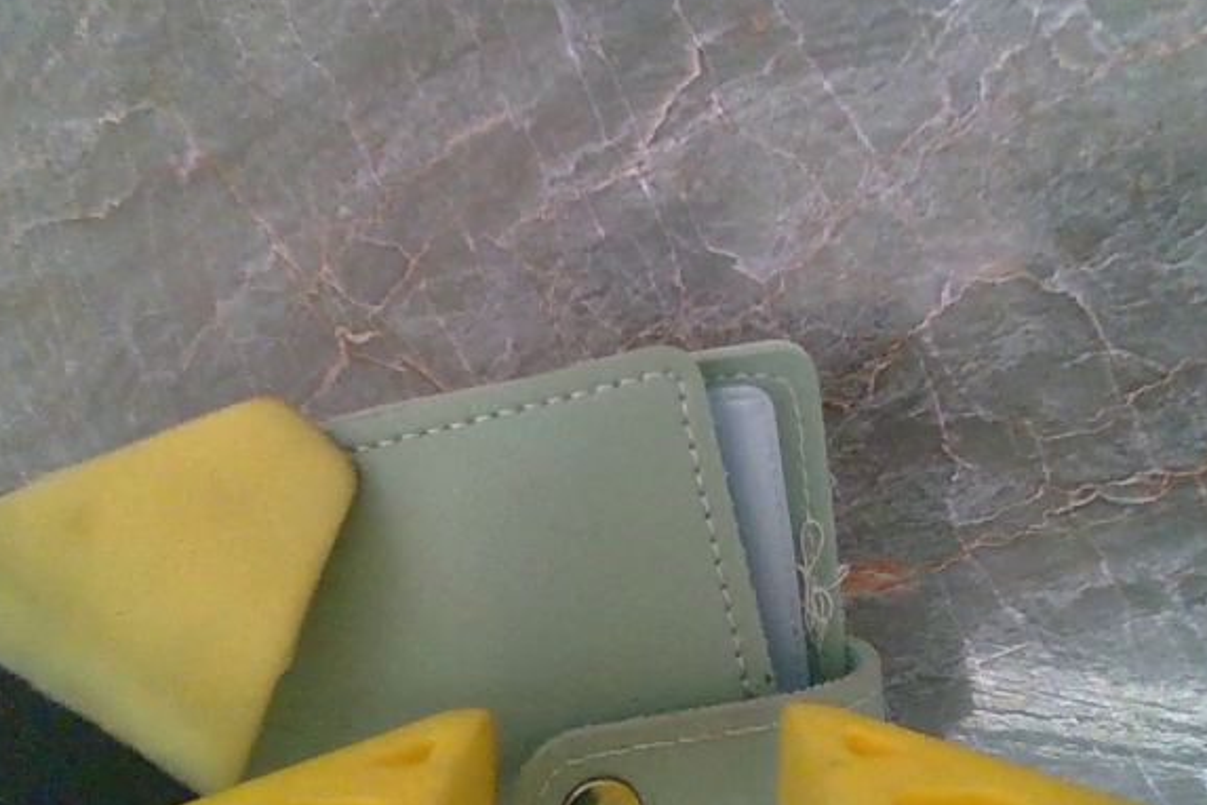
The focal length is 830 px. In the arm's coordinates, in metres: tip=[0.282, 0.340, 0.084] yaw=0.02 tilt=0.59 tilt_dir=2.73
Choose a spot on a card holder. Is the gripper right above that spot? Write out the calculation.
Card holder: at (538, 563)
Going straight down, the gripper lands at: (643, 731)
Offset right in the picture ≈ -0.016 m
Offset up in the picture ≈ 0.017 m
Picture right, in the arm's axes = (cos(yaw), sin(yaw)) = (cos(0.02), sin(0.02)) = (1.000, 0.020)
Picture up, in the arm's axes = (-sin(yaw), cos(yaw)) = (-0.020, 1.000)
Move = offset right × picture right + offset up × picture up = -0.016 × (1.000, 0.020) + 0.017 × (-0.020, 1.000) = (-0.016, 0.017) m
Goal = tip + move = (0.282, 0.340) + (-0.016, 0.017) = (0.266, 0.357) m
Length of the move = √((-0.016)² + 0.017²) = 0.023 m
Lined up (within 0.02 m)? 0.023 ≥ 0.02, so no
